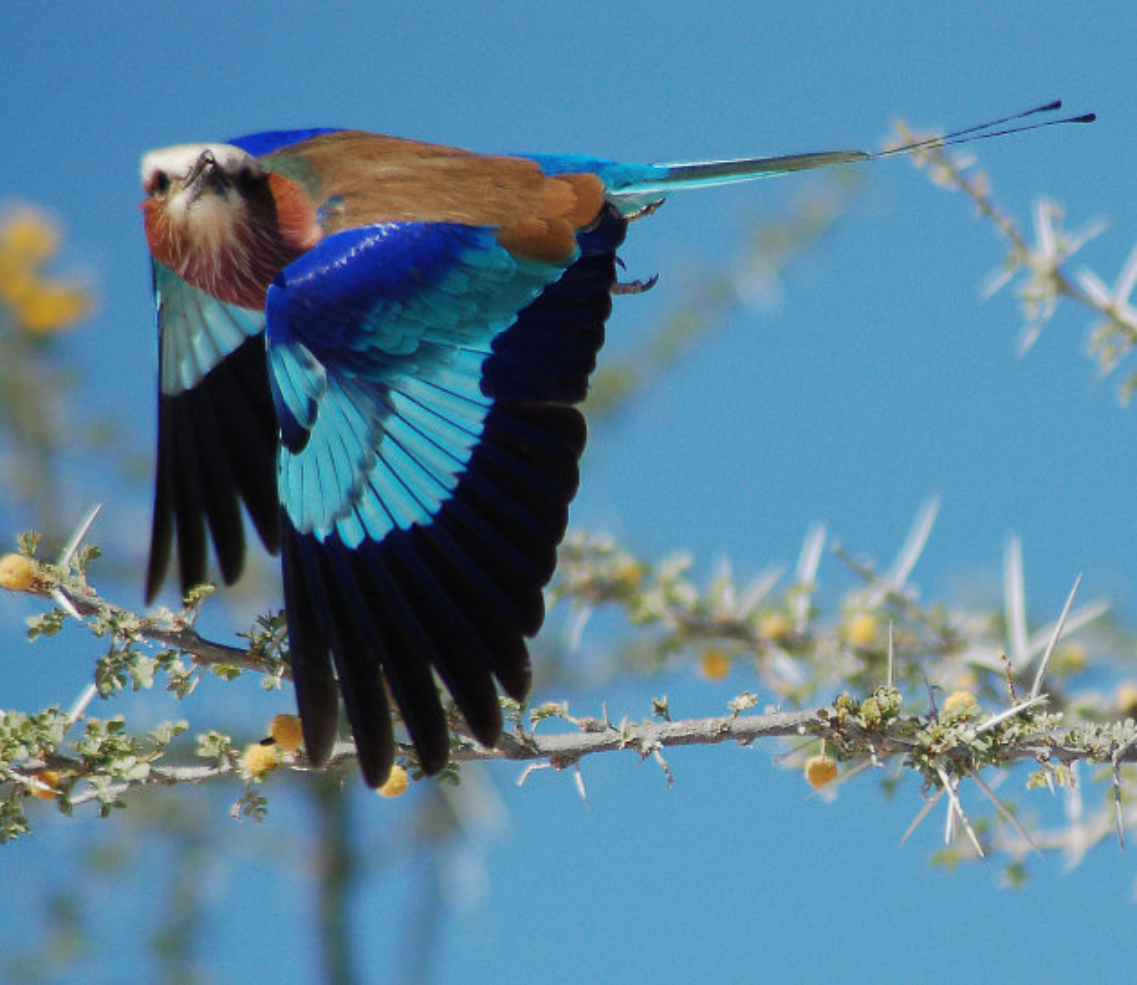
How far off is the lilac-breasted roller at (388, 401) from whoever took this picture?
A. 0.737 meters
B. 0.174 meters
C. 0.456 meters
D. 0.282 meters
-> A. 0.737 meters
